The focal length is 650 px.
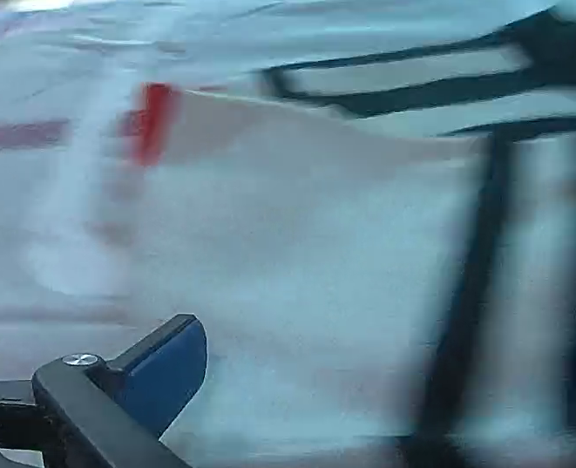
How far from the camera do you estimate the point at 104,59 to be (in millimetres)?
332

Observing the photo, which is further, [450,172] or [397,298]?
[450,172]

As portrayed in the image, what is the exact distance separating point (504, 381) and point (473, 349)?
0.044ft

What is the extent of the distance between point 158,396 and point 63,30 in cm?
31.7

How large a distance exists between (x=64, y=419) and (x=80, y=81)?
26.2 centimetres

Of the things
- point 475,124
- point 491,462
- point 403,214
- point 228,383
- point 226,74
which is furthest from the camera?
point 226,74

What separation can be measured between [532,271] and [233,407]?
0.097 metres

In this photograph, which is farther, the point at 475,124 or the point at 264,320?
the point at 475,124

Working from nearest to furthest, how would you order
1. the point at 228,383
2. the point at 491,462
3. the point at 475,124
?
the point at 491,462
the point at 228,383
the point at 475,124

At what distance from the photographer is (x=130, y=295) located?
0.652 feet

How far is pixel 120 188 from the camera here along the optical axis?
24.1cm

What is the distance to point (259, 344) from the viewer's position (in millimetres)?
180

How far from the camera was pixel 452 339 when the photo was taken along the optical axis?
6.86 inches

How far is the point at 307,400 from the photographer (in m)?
0.165

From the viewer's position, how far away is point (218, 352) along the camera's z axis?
17.9 centimetres

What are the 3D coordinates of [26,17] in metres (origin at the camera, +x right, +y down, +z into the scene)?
(-0.181, -0.138, 0.397)

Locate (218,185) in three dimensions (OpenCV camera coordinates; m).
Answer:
(-0.025, -0.017, 0.230)

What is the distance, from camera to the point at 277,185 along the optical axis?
228mm

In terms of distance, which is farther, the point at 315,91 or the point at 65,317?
the point at 315,91

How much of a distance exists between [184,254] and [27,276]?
0.057 m

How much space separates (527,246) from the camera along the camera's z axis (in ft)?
0.640

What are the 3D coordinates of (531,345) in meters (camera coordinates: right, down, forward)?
(0.065, 0.032, 0.168)

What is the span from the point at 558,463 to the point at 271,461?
0.069 metres
